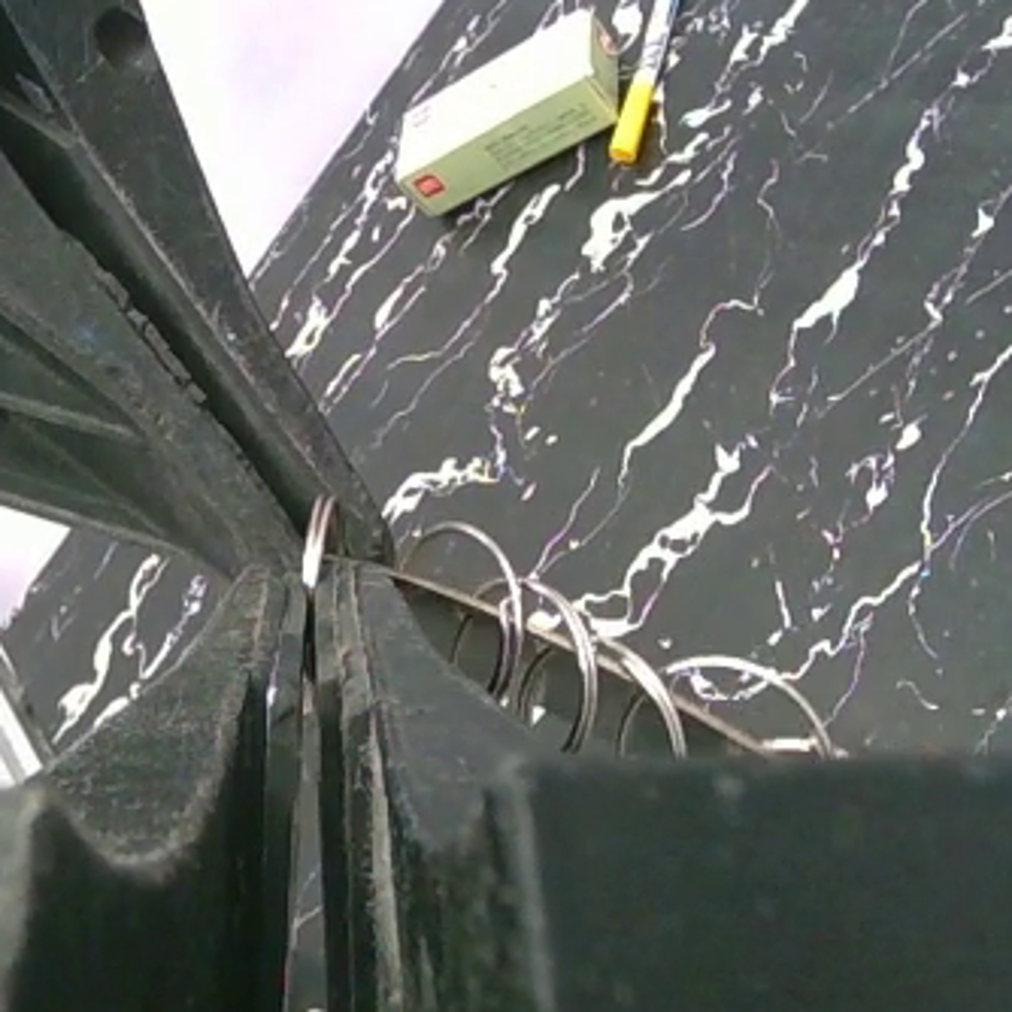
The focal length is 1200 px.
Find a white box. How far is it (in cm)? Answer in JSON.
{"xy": [537, 98], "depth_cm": 55.1}
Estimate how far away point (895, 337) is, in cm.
39.8
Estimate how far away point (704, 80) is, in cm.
53.4
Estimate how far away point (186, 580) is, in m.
0.611
